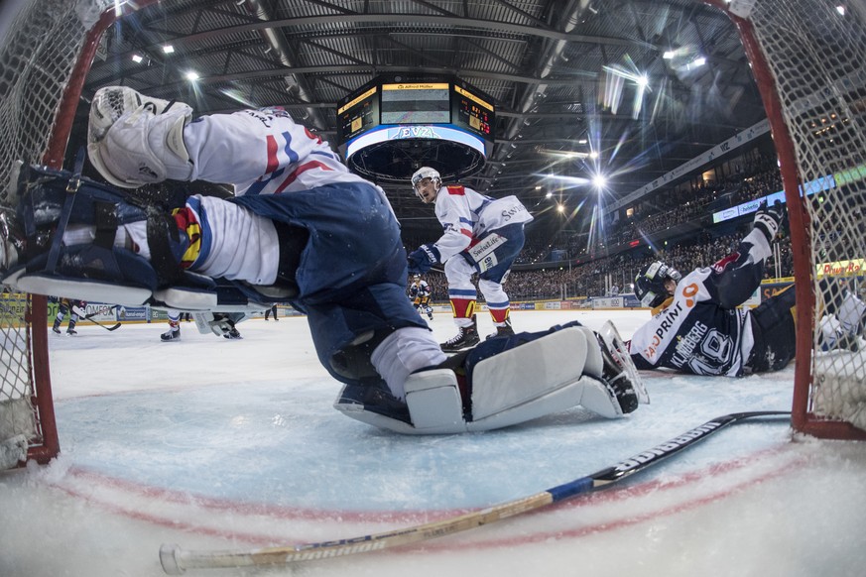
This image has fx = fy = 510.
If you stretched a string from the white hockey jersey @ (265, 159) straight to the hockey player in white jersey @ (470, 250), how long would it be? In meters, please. 3.30 meters
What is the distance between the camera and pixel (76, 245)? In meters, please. 1.27 meters
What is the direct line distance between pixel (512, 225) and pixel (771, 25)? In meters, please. 3.10 meters
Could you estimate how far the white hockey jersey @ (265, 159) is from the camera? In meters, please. 1.57 meters
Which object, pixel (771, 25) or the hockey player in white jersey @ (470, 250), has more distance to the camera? The hockey player in white jersey @ (470, 250)
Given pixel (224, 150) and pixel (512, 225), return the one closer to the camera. Pixel (224, 150)
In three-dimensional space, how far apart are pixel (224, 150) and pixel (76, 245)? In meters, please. 0.47 meters
